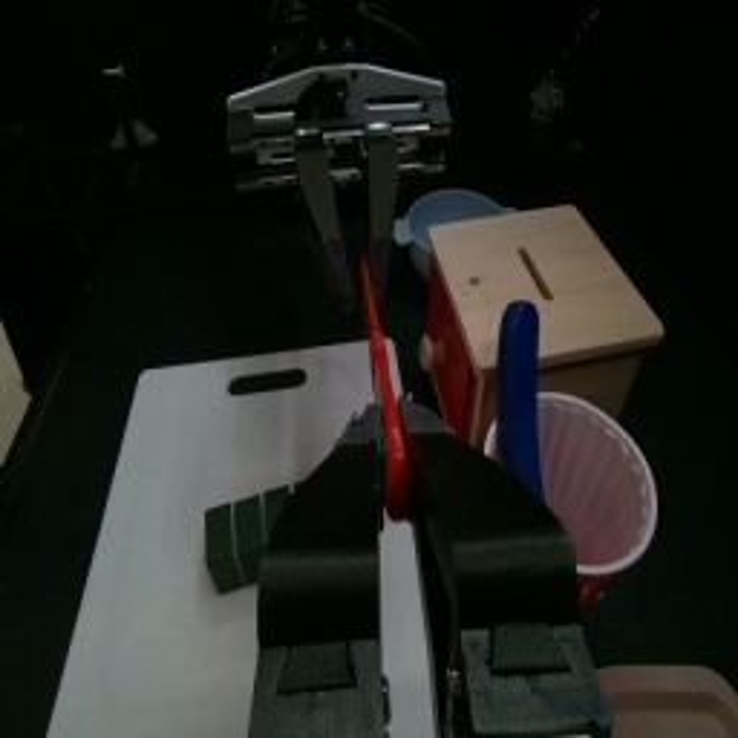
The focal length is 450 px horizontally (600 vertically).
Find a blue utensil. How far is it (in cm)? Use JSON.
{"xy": [517, 347], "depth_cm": 28.5}
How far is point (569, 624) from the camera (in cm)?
7.3
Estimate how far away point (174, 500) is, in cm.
39.9
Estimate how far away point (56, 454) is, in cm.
43.2
